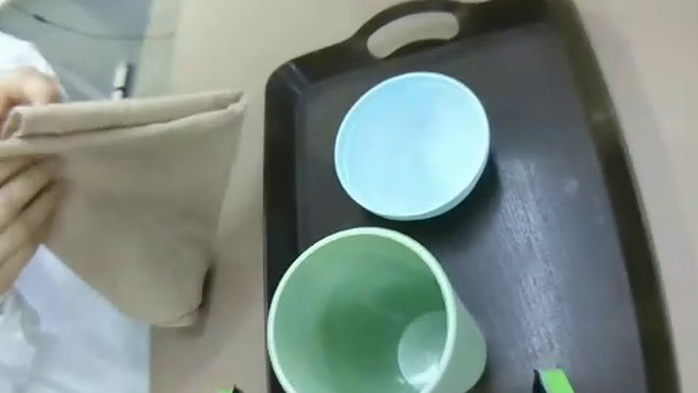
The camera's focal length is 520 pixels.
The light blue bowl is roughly 11.2 centimeters across.
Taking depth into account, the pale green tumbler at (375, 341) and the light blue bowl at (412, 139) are 14.3 centimeters apart.
